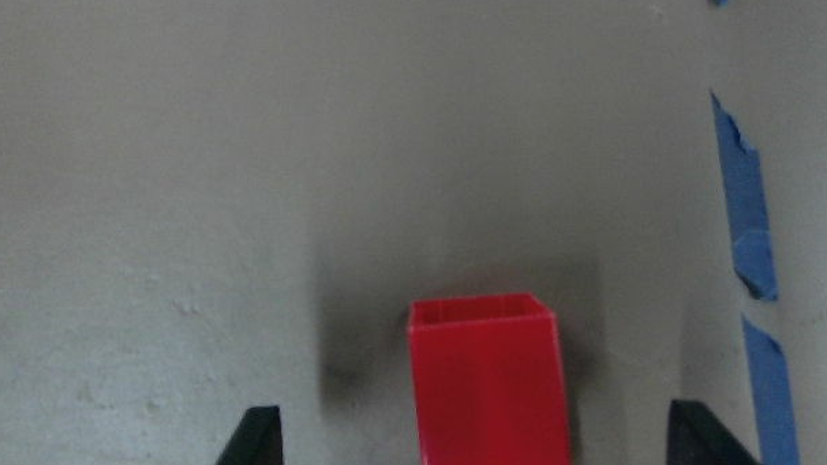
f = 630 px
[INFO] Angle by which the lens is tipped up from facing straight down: 4 deg
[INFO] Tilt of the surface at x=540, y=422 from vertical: 89 deg
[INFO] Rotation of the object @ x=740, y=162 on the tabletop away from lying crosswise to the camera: 82 deg
